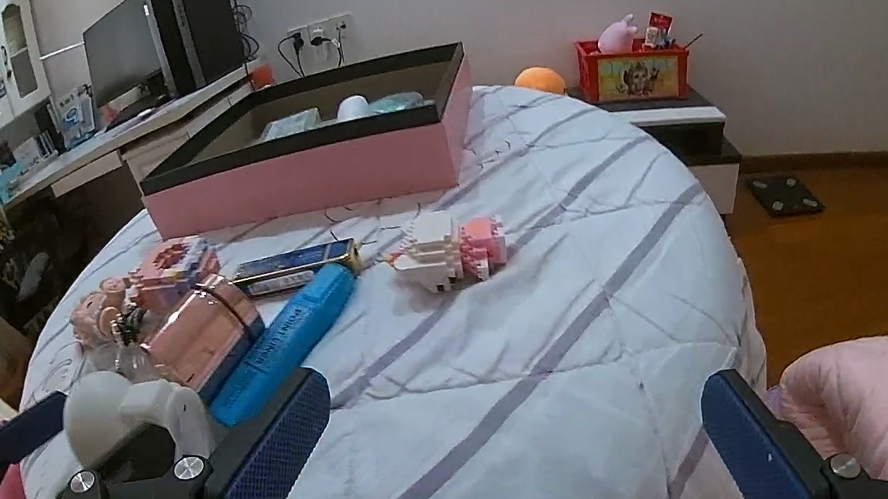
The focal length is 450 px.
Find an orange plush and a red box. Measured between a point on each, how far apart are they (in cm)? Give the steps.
Orange plush: pixel (551, 79), depth ≈ 117.4 cm
Red box: pixel (648, 72), depth ≈ 121.4 cm
Offset in the image plane ≈ 30.1 cm
Depth offset = 121.4 − 117.4 = 4.0 cm
Total distance = √(offset in the image plane² + depth offset²) = √(30.1² + 4.0²) = 30.4 cm
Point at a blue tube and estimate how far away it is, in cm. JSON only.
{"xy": [310, 314], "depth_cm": 19.3}
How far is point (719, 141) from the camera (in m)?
1.186
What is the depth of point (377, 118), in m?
0.269
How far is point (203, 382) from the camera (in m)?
0.152
